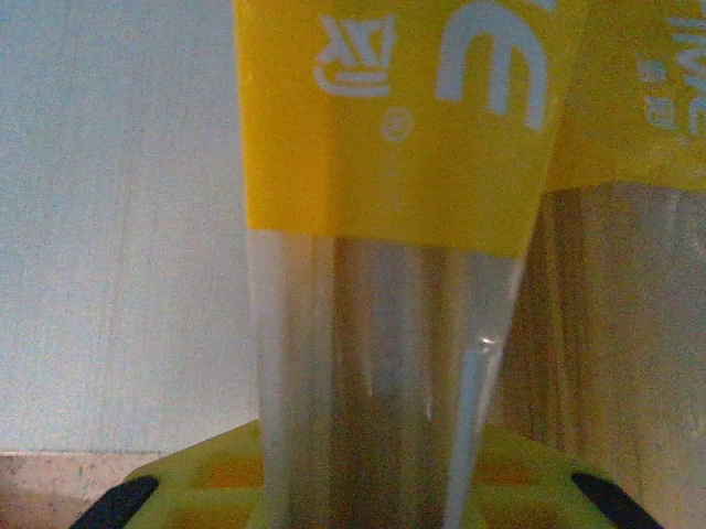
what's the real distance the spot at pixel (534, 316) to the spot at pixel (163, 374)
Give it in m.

0.109

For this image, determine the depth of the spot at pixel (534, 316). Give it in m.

0.130

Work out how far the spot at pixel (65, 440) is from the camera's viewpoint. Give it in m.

0.116

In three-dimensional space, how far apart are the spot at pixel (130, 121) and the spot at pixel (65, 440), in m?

0.092

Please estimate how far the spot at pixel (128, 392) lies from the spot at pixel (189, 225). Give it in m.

0.050

